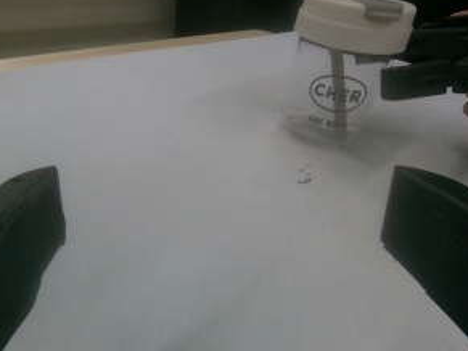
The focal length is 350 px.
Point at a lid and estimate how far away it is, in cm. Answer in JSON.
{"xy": [357, 23], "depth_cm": 23.9}
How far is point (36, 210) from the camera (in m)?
0.078
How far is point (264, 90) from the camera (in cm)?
39.6
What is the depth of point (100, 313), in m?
0.155
